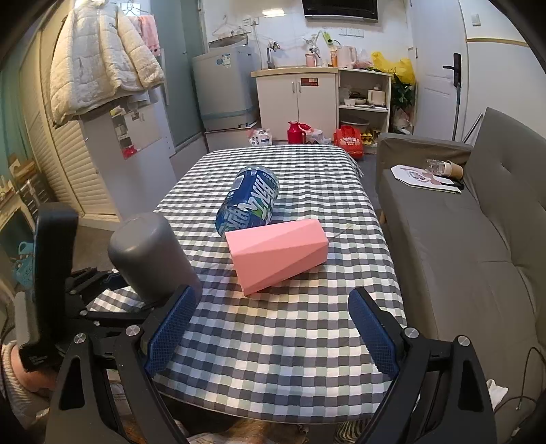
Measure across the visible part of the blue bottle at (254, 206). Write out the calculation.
Real span ≈ 6.3 cm
Edge pixels: (227, 193), (272, 216)
Span in pixels = √((272 − 227)² + (216 − 193)²) = 51 px
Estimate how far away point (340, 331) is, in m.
0.173
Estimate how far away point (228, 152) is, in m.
0.556
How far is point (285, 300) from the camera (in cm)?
20.6
